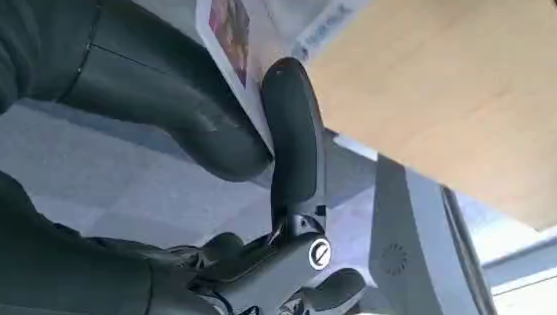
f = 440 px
Q: Need depth of the point at 415,243 from the camera.
A: Close to 47.9 inches.
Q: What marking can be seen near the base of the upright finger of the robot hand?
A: There is a round white logo with a dark symbol inside it.
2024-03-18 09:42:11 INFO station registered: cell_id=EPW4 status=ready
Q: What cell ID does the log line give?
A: EPW4
Q: Of the point at 84,172 and the point at 423,64, which has the smaller depth?
A: The point at 423,64, by the look of it.
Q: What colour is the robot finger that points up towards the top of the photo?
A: The finger is black or very dark grey.
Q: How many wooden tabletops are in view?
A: Just one.
